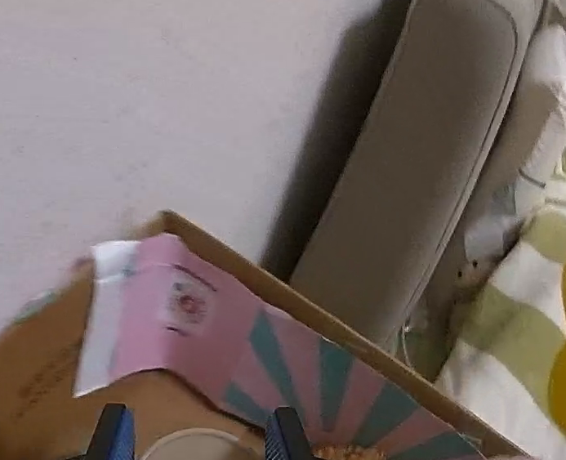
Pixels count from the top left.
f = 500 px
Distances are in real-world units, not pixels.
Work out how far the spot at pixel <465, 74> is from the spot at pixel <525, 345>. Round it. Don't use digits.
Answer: Thirty centimetres.
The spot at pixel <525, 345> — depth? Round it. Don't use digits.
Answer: Fifty centimetres.
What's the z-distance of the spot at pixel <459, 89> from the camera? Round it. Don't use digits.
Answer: Thirty-seven centimetres.
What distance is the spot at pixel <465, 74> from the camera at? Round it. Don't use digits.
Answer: Thirty-six centimetres.
